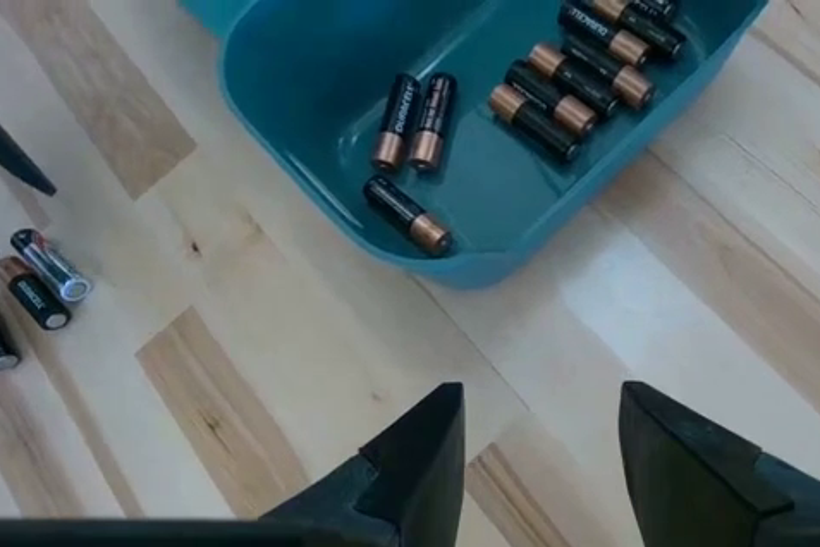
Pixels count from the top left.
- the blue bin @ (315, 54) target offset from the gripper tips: Left 3.4 in, then up 3.1 in, then forward 6.9 in
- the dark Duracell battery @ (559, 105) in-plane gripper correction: Right 0.9 in, then up 2.2 in
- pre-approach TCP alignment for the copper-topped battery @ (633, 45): Right 2.3 in, then up 3.3 in
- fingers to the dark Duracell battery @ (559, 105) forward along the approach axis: 7.1 in
